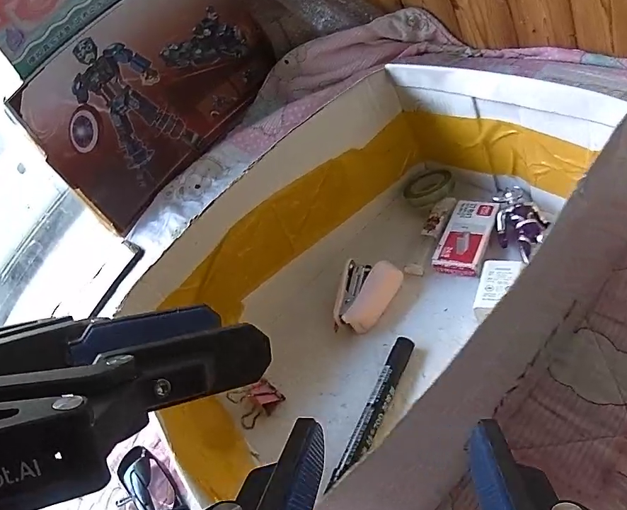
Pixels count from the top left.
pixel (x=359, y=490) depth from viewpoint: 14.5 centimetres
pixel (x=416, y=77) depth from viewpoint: 33.2 centimetres
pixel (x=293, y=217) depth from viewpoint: 36.2 centimetres
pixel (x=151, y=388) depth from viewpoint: 10.4 centimetres
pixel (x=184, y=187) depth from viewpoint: 68.2 centimetres
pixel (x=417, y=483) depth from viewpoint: 17.4 centimetres
